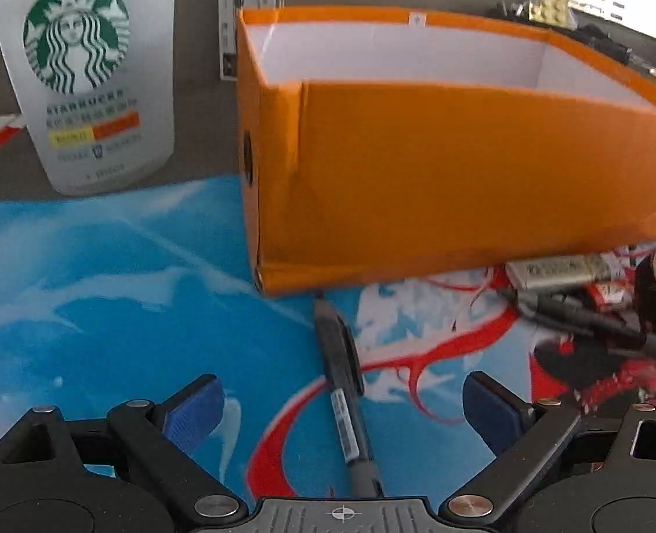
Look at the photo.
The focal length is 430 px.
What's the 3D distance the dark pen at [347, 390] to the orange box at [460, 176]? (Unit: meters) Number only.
0.100

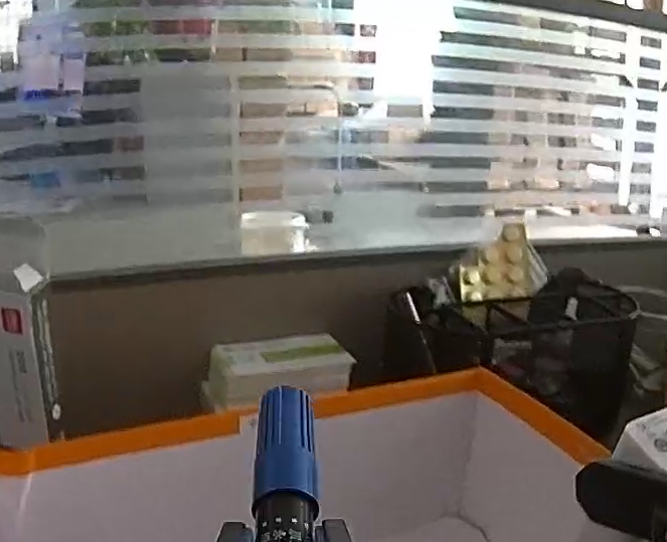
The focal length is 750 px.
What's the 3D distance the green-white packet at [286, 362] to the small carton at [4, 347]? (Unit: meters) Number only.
0.195

